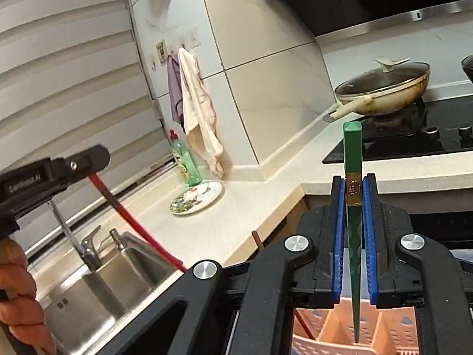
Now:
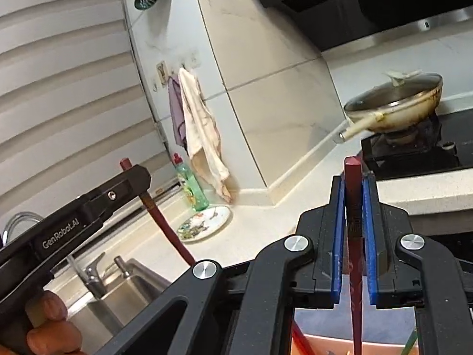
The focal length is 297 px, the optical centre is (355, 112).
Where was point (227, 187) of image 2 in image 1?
[221, 162]
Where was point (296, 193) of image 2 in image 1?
[287, 170]
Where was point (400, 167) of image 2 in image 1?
[385, 149]
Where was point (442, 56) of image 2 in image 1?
[432, 46]
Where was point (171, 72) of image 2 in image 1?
[171, 52]
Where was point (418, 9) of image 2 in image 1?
[411, 0]
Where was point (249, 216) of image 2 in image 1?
[241, 191]
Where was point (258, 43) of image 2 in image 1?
[256, 25]
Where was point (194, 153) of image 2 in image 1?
[191, 130]
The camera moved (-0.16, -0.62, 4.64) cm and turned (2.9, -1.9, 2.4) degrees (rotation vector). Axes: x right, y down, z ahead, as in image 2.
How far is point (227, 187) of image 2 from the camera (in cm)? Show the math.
Same point in image 1: (221, 162)
Lens distortion: too large to triangulate
Depth ~ 88.9 cm
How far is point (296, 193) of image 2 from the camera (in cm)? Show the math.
Same point in image 1: (287, 170)
Lens distortion: small
Corrected for the turn = (287, 170) rotated by (-2.9, 1.9, -2.4) degrees = (299, 188)
Shift in y = 188 - 193 = -5 px, too small to triangulate
Depth ~ 85.8 cm
